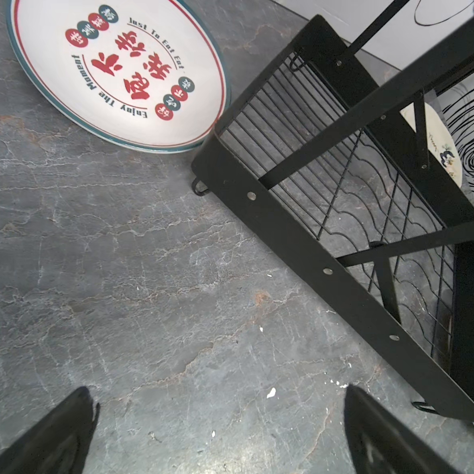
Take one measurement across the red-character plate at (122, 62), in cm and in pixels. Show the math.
Physical size ≈ 18.9 cm
Opposite edges: (28, 76), (225, 76)
Apparent size = 225 - 28 = 197 px
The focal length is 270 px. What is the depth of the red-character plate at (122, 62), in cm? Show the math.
Depth = focal length * physical size / apparent size = 270 * 18.9 / 197 = 25.9 cm
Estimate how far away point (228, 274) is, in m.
0.264
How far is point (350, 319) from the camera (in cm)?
27.9
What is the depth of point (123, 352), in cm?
20.4
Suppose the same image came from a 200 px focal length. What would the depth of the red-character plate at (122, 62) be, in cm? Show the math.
Depth = focal length * physical size / apparent size = 200 * 18.9 / 197 = 19.2 cm
